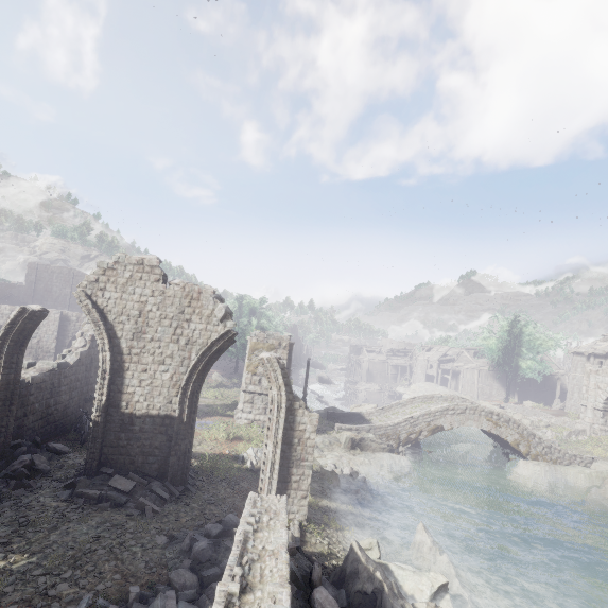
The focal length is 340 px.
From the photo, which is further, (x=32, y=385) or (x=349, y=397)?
(x=349, y=397)

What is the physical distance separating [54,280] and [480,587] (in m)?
59.1

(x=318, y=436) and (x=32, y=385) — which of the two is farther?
(x=318, y=436)

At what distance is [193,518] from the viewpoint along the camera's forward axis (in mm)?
9955

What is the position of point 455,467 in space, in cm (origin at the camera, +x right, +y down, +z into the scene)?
(1162, 1263, 2585)

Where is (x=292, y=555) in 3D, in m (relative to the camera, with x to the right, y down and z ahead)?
(-0.33, 6.92, 9.09)

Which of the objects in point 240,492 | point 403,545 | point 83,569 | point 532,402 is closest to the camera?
point 83,569

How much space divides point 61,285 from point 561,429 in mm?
65171

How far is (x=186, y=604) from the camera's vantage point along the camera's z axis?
5.94 m

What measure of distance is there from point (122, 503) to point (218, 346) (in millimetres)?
5298

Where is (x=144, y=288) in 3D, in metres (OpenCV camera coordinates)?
(-5.44, -0.50, 11.53)

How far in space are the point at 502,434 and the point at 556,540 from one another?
8.62 m

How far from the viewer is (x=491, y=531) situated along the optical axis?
17.1 m

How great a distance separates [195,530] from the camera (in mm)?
9389

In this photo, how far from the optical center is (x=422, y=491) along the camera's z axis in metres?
20.1

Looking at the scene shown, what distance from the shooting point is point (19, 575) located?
6515 mm

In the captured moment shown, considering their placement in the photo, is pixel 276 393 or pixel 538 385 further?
pixel 538 385

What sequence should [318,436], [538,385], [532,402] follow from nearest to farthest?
[318,436]
[532,402]
[538,385]

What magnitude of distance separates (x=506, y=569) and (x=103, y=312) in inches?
740

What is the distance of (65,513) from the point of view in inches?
352

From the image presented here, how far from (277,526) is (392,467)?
16.7 metres

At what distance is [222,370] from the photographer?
54.5 metres

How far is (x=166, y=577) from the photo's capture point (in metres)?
7.35
